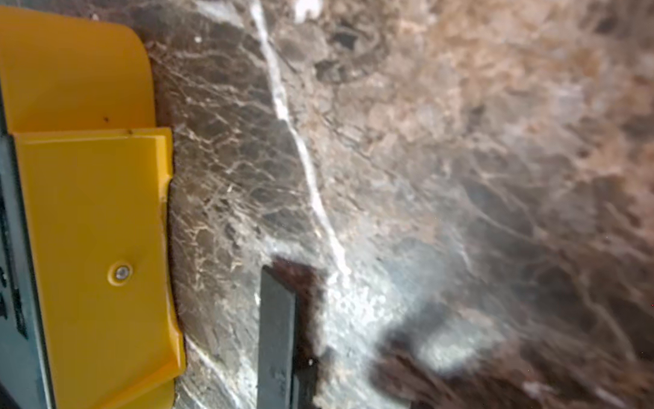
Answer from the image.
Prompt: Nearer to camera: the point at (102,291), or the point at (270,51)?
Response: The point at (270,51) is nearer the lens.

Prompt: Find the depth of the point at (178,52). No need to be exact.
Response: 5 inches, roughly.

Prompt: Give me the direct distance from the point at (270,51) to the point at (162,242). No need to be exact.
Response: Looks like 3 inches.

Prompt: Can you tell me whether the point at (291,220) or the point at (140,278) is closer to the camera?
Response: Closer: the point at (291,220)

Prompt: How far is the point at (162,242) from me, looking through this camera? No need to be exact.
Response: That's 6 inches.

Prompt: What's the range from the camera to the point at (197,247)? No need to be exact.
Response: About 6 inches.

Prompt: How far is the point at (291,220) to the point at (197,247)? No need to be exact.
Response: 2 inches

Prompt: What's the 3D distance the point at (102,291) to the point at (178,52)? No need to be exact.
Response: About 3 inches.

